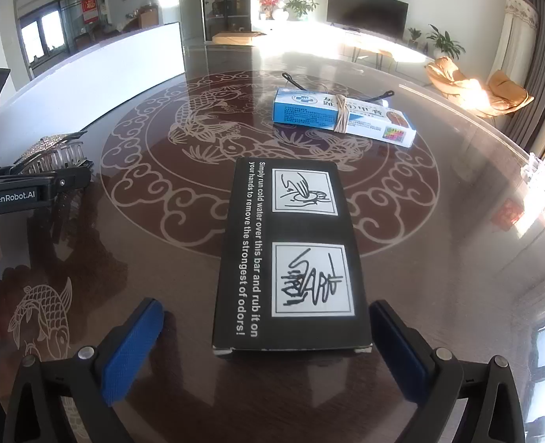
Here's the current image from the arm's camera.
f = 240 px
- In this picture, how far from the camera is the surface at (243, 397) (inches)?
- 3in.
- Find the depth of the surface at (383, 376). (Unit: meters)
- 0.09m.
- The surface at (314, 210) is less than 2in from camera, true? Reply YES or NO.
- NO.
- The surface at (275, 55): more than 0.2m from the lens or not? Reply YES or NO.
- YES.
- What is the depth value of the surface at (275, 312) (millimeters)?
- 75mm.
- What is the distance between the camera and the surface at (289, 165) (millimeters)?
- 122mm.
